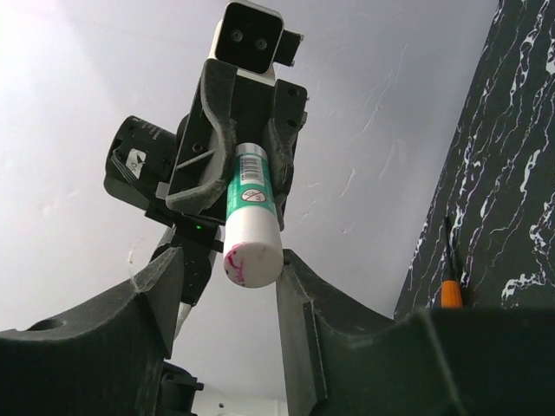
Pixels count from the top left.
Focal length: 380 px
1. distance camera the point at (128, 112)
approx. 27.1 inches
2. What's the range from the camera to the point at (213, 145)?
approx. 8.2 inches
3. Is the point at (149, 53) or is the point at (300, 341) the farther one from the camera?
the point at (149, 53)
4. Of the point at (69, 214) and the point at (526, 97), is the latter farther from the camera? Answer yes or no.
no
